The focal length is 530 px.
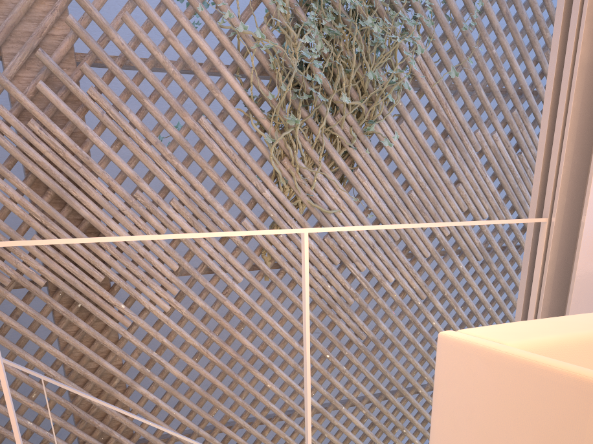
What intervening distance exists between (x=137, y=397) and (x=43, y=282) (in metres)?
1.87

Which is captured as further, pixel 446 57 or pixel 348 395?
pixel 446 57

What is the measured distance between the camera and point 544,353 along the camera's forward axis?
0.68 meters

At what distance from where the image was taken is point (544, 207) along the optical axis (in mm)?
1287

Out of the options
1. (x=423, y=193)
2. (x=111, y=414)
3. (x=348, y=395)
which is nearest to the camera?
(x=111, y=414)

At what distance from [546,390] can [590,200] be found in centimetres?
72

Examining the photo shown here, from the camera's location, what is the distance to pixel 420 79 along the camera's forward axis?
9.65 feet

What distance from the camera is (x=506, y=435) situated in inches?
24.3

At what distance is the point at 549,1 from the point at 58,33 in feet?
7.65

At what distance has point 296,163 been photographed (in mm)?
2619

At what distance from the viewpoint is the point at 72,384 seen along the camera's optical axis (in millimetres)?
2158

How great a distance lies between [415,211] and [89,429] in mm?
1929

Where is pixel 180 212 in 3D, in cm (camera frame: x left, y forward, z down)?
(48, 240, -3)

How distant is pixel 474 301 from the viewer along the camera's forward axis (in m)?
4.72

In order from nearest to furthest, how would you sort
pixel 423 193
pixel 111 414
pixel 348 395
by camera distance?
pixel 111 414 < pixel 348 395 < pixel 423 193

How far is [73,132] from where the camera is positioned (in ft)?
7.59

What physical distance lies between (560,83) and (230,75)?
1472mm

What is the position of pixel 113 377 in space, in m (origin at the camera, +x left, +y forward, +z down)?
(0.82, 2.31, 0.65)

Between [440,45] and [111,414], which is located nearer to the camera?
[111,414]

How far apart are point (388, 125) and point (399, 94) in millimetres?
130

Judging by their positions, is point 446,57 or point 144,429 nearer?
point 144,429

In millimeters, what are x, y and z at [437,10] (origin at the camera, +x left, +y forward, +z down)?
(-627, 2970, -871)

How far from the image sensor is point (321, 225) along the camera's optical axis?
2768 mm
